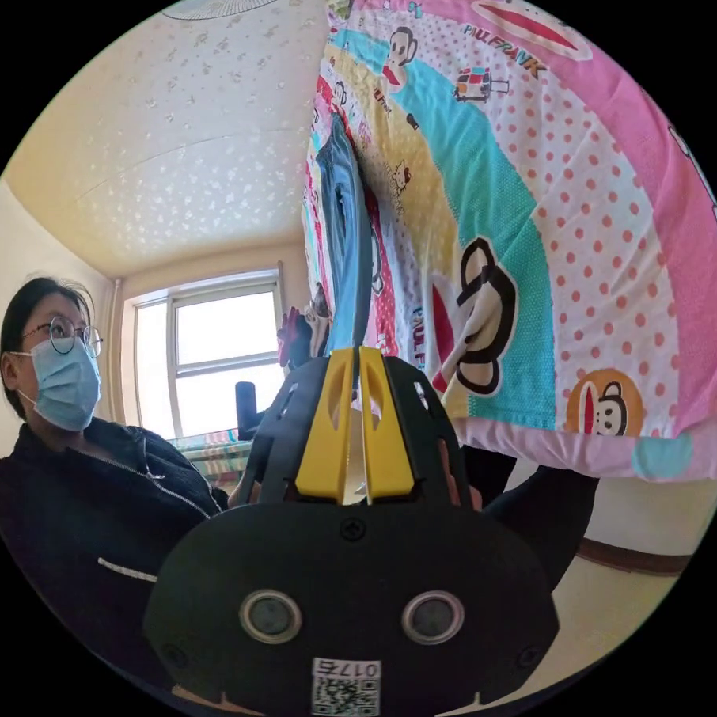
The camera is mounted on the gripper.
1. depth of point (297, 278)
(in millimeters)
2002
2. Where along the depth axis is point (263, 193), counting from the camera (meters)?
1.287
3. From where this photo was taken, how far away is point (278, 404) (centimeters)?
8.4
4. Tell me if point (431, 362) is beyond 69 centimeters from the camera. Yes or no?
No
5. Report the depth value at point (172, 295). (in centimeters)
186.0
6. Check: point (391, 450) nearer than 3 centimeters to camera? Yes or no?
No
